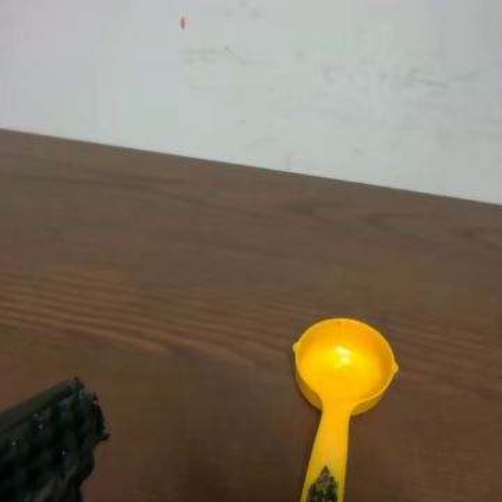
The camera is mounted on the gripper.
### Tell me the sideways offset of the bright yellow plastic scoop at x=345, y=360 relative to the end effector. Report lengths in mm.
20 millimeters right

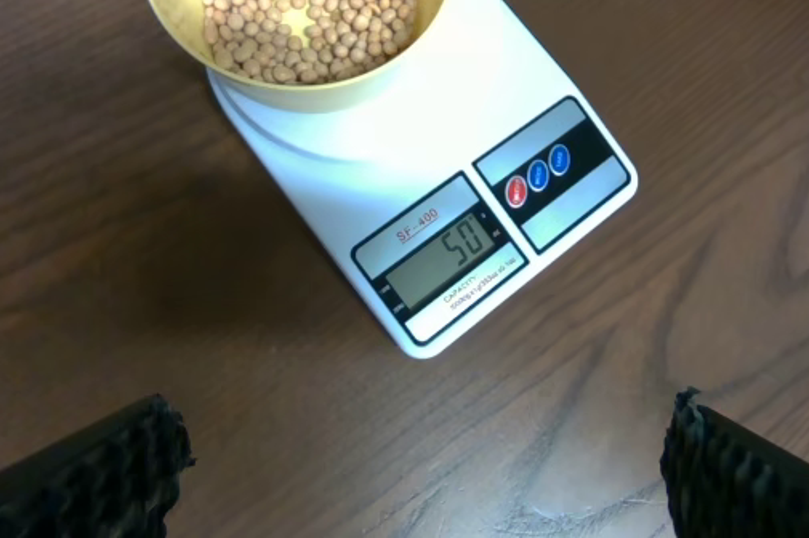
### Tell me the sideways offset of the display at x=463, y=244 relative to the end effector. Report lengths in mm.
15 millimeters right

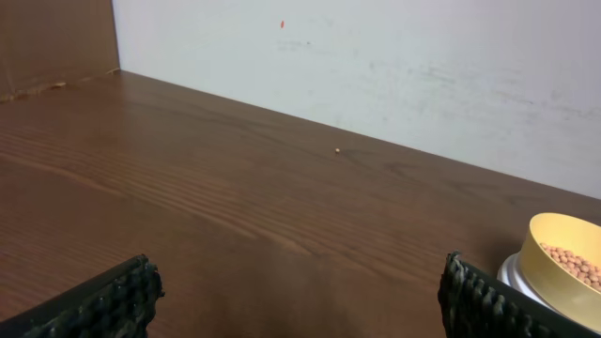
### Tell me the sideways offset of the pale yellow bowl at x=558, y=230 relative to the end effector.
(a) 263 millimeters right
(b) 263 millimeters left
a

